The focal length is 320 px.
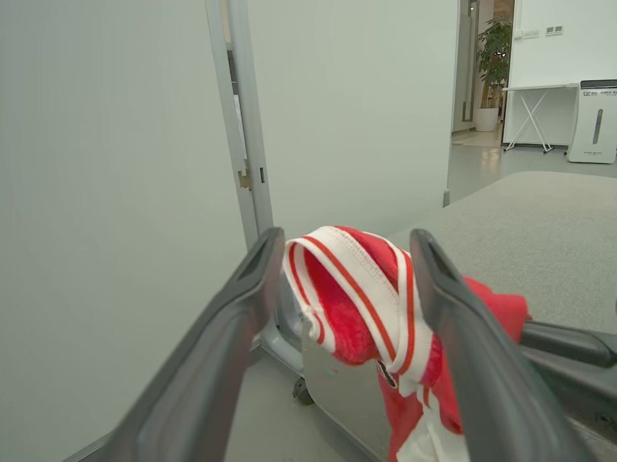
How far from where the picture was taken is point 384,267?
15.3 cm

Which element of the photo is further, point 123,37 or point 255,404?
point 255,404

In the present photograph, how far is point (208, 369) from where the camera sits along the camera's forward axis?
64 millimetres

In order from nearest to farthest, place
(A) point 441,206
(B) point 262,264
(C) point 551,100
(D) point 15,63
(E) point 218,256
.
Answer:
1. (B) point 262,264
2. (D) point 15,63
3. (E) point 218,256
4. (A) point 441,206
5. (C) point 551,100

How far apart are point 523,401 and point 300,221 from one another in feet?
2.52

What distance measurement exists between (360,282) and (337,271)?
1.2cm

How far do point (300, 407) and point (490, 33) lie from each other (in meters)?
4.79

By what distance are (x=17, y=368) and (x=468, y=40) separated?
4911 millimetres

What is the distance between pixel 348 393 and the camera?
1.572ft

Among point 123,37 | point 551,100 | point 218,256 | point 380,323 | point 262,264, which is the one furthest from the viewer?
point 551,100

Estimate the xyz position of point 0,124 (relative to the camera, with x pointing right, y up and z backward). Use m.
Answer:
(-0.402, 0.139, -0.422)

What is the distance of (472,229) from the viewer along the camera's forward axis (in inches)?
23.65

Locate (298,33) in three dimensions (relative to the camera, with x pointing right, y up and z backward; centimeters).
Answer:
(-2.1, 44.0, -68.6)

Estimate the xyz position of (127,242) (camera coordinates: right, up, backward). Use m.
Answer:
(-0.305, -0.020, -0.560)

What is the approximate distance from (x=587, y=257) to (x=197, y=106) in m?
0.72

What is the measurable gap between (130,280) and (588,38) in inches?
150.16

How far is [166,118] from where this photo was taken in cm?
55.7

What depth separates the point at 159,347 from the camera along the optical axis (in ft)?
2.09

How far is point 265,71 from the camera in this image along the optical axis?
65.6cm

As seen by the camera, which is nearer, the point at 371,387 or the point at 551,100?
the point at 371,387

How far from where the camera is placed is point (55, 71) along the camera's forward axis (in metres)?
0.45

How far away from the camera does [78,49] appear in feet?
1.49

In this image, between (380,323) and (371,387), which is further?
(371,387)
